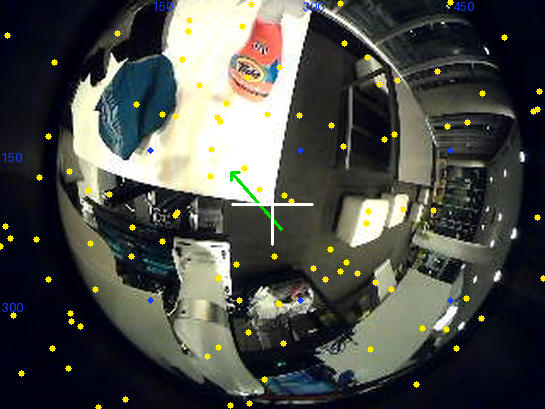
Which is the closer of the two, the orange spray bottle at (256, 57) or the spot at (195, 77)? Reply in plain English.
When the orange spray bottle at (256, 57) and the spot at (195, 77) are compared by distance to the camera, the closer is the orange spray bottle at (256, 57).
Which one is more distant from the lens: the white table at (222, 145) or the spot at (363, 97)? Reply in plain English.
In terms of distance to the camera, between the white table at (222, 145) and the spot at (363, 97) the larger belongs to the spot at (363, 97).
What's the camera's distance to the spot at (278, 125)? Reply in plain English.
Measured from the camera, the spot at (278, 125) is 35.9 cm away.
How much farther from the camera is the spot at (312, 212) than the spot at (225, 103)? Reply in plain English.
Depth-wise, the spot at (312, 212) exceeds the spot at (225, 103) by 93.0 cm.
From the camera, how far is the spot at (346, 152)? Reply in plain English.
The distance from the camera to the spot at (346, 152) comes out to 118.6 cm.
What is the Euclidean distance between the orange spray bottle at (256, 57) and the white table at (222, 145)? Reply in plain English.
In the real scene, the orange spray bottle at (256, 57) and the white table at (222, 145) are separated by 21.7 cm, point to point.
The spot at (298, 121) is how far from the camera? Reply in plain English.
The distance between the lens and the spot at (298, 121) is 113.4 cm.
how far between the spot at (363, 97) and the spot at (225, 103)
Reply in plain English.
Between the spot at (363, 97) and the spot at (225, 103), the distance is 182.6 cm.
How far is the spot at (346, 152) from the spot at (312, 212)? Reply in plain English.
A straight line from the spot at (346, 152) to the spot at (312, 212) would be 67.0 cm long.
